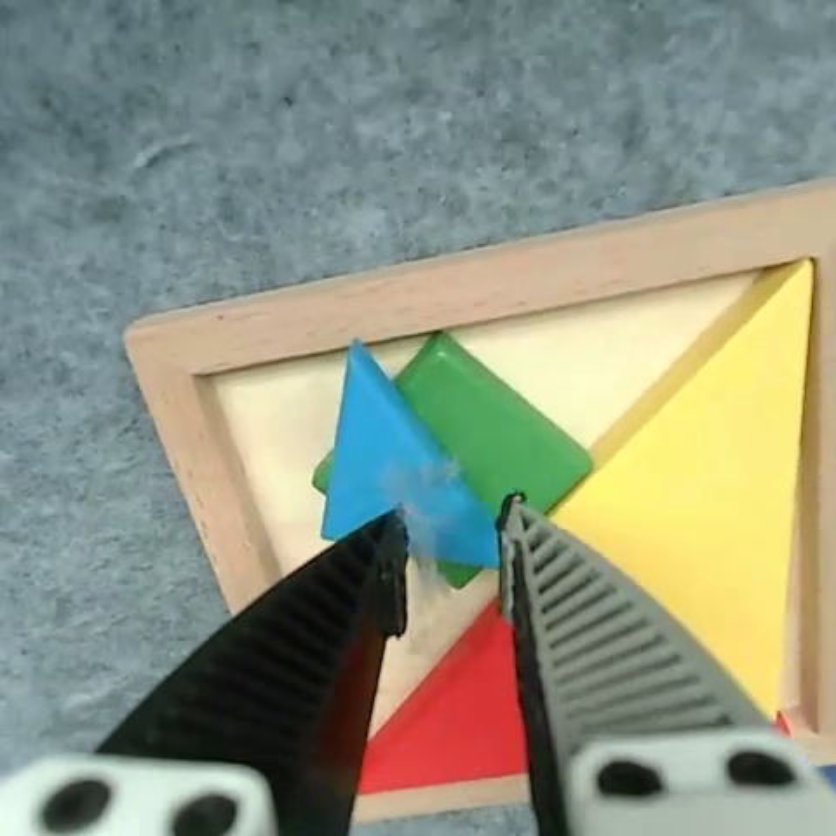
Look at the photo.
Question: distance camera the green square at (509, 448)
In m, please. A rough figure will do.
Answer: 0.13m

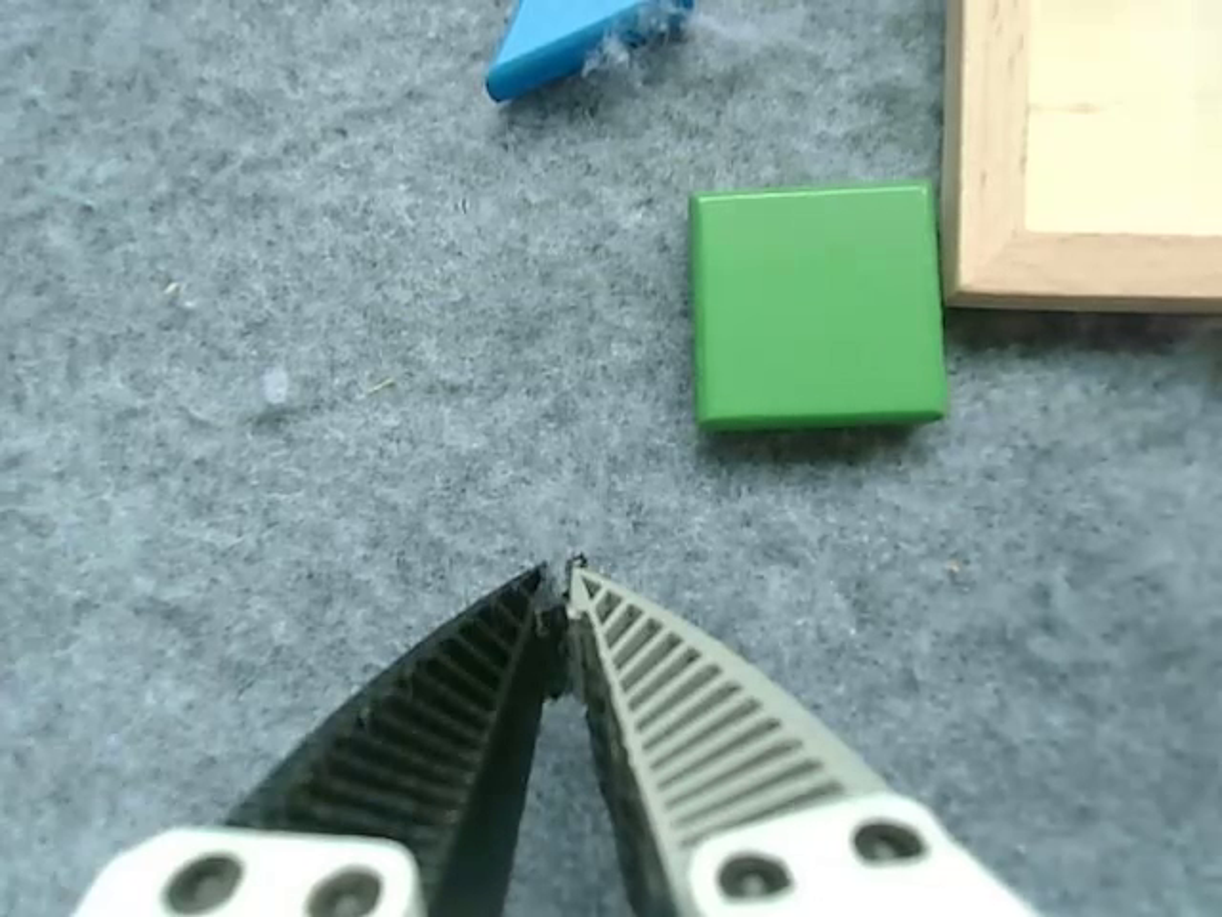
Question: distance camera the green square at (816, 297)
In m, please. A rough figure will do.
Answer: 0.12m

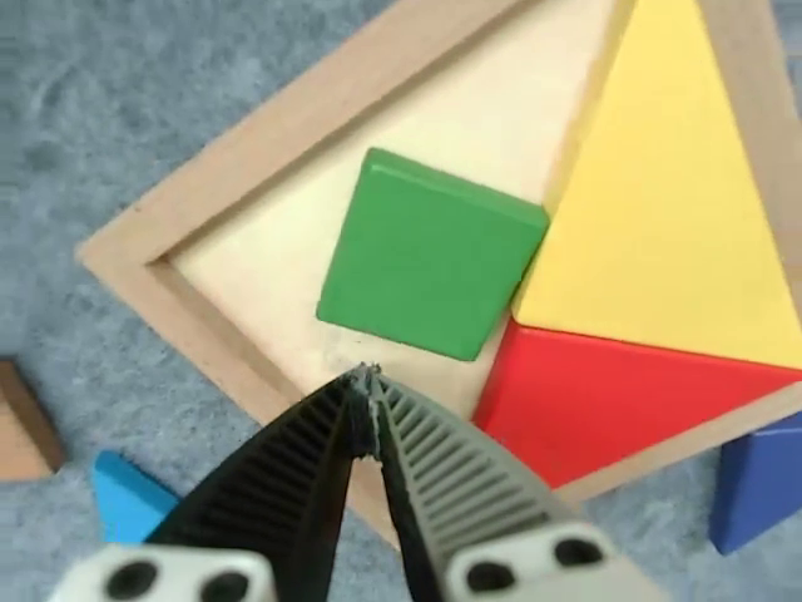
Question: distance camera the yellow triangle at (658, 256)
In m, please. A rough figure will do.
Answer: 0.11m

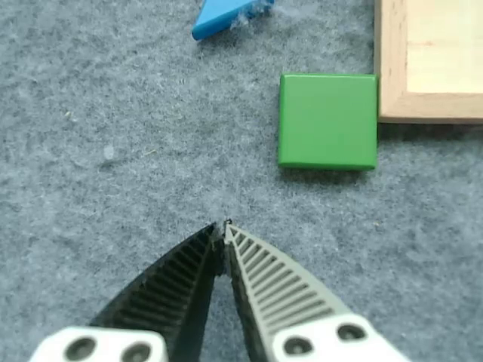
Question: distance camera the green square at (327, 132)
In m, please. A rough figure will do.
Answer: 0.12m

